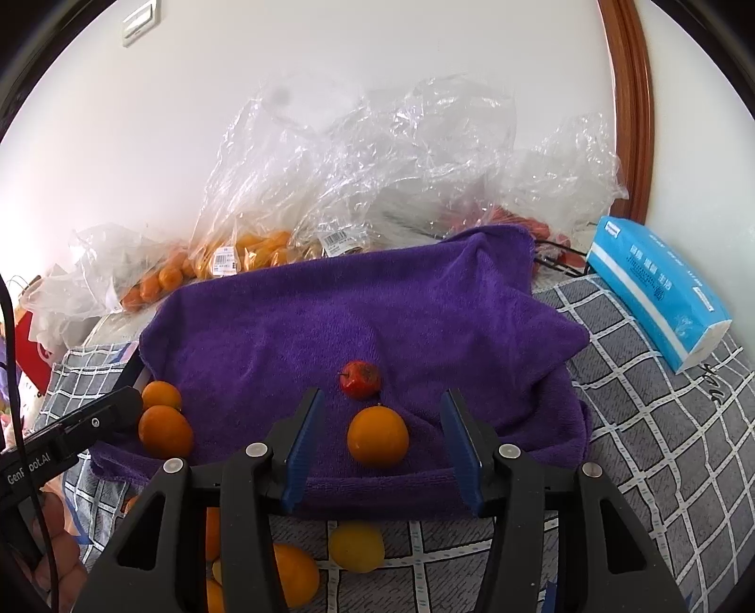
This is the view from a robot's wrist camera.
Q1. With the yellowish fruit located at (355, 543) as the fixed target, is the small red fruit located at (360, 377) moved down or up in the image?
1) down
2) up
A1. 1

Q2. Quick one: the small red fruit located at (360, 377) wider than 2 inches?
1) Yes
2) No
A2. 2

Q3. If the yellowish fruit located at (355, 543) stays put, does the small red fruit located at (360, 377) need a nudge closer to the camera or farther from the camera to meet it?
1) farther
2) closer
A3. 2

